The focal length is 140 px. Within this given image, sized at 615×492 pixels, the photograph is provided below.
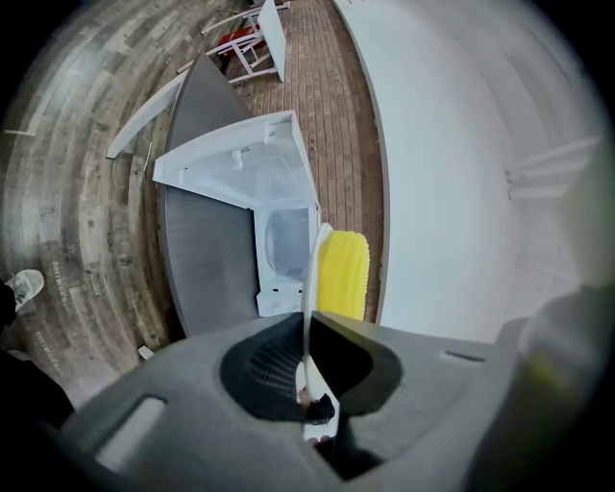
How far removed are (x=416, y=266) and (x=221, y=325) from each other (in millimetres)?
1064

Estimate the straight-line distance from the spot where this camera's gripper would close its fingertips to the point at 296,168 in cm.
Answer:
20.5

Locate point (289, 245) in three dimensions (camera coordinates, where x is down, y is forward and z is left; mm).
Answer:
(4, 552, 68)

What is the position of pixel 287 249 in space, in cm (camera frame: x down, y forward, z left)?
(1.9, 55.6, 7.6)

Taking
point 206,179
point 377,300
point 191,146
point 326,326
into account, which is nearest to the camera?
point 326,326

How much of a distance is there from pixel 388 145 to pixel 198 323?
1.19 meters

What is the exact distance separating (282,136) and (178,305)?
0.34 meters

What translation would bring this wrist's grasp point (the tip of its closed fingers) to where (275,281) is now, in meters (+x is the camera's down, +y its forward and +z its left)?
(0.092, 0.447, 0.135)

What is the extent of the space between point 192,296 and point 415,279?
113.0 centimetres

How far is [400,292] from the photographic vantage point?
0.85m

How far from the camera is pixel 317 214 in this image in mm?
490

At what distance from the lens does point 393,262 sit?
83.1 centimetres

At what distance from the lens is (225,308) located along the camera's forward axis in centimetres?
34.7

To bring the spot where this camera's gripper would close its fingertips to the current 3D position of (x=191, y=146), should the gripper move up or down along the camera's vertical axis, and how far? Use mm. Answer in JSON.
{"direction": "up", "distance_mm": 175}

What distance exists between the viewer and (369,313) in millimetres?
1030

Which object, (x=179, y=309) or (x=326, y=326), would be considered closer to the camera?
(x=326, y=326)

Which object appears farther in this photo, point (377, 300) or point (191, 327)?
point (377, 300)

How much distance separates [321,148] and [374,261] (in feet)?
2.91

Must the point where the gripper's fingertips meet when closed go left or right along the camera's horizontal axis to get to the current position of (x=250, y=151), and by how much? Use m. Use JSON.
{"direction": "left", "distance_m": 0.078}

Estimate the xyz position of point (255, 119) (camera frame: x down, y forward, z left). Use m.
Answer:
(-0.133, 0.121, 0.056)

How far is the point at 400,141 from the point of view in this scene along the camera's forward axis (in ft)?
2.35

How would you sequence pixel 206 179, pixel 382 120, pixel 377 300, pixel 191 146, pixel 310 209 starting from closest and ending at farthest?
pixel 191 146 → pixel 206 179 → pixel 310 209 → pixel 382 120 → pixel 377 300

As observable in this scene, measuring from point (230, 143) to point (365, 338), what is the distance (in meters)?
0.21

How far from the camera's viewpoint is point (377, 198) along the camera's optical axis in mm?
913

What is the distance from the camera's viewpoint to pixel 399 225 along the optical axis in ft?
2.61

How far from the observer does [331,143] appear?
895 millimetres

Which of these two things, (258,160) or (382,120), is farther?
(382,120)
